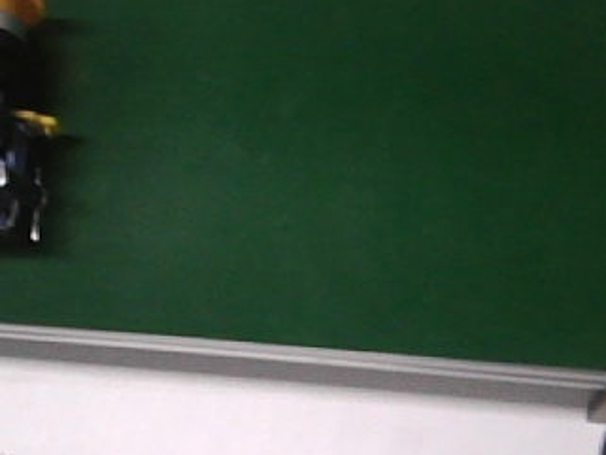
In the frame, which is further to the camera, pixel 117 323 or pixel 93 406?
pixel 93 406

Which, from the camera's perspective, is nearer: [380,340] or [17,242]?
[380,340]

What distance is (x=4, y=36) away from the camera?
28.1 cm

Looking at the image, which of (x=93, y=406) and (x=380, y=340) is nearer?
(x=380, y=340)

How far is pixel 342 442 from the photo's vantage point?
0.319 m

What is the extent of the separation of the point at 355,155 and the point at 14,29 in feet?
0.361

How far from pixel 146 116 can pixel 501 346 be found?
12.7 cm

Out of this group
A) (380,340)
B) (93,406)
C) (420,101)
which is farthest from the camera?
(93,406)

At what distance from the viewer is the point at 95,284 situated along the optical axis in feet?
0.897

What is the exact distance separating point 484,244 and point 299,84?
0.244 ft

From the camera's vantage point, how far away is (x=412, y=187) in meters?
0.269

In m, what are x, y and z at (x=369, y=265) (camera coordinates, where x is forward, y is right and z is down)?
(0.264, 0.019, 0.011)

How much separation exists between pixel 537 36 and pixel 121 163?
0.426 ft

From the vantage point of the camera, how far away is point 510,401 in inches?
12.45

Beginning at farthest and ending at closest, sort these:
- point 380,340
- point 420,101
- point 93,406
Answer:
point 93,406, point 420,101, point 380,340

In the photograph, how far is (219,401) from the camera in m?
0.329

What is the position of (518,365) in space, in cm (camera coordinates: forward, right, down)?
(25.0, 5.8, 3.7)

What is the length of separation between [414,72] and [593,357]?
9.8 centimetres

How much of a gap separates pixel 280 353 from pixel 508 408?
0.094 meters

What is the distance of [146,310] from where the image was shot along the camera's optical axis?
0.881 ft

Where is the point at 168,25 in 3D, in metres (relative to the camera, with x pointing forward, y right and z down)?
(0.295, -0.042, -0.063)

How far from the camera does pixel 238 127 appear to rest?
282 millimetres

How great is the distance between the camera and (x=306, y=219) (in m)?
0.271
